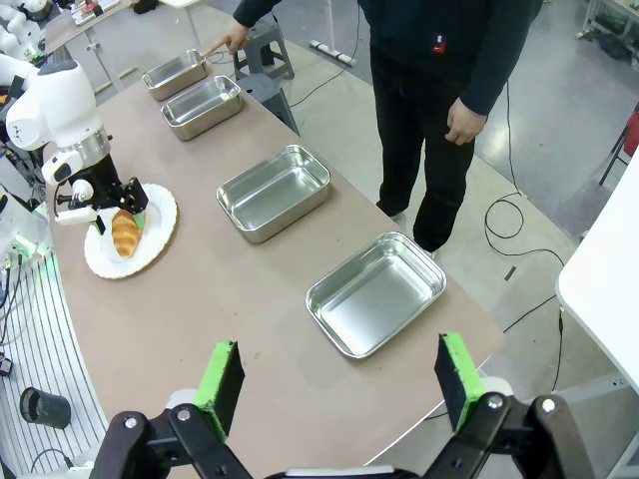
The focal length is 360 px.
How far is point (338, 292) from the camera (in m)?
0.551
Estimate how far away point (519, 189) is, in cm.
169.7
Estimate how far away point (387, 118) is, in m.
1.125
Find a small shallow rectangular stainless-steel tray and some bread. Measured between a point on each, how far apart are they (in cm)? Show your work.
Small shallow rectangular stainless-steel tray: pixel (274, 194), depth ~ 67.0 cm
Bread: pixel (125, 232), depth ~ 61.9 cm
Gap in the image plane ~ 29.3 cm
Depth gap = 67.0 - 61.9 = 5.1 cm
Total distance = sqrt(gap in the image plane**2 + depth gap**2) = sqrt(29.3**2 + 5.1**2) = 29.7 cm
